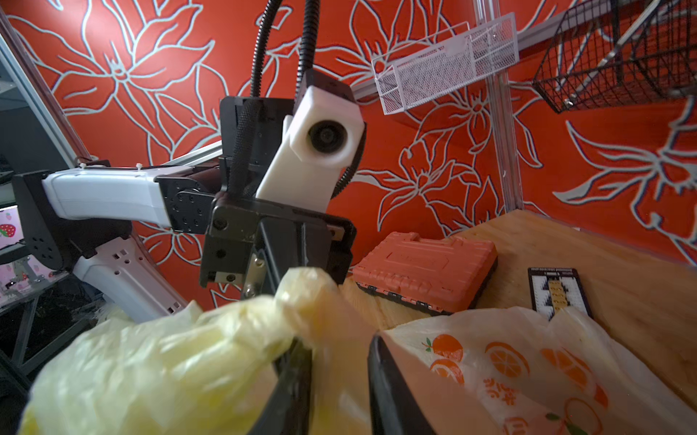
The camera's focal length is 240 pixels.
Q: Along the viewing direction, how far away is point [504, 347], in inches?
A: Estimated at 12.9 in.
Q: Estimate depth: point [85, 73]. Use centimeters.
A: It's 55.7 cm away.
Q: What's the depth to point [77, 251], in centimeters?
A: 31.6 cm or so.
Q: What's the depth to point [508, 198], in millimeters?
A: Somewhere near 725 mm.
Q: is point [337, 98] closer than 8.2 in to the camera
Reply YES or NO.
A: YES.
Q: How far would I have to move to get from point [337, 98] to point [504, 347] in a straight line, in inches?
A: It's about 14.6 in.
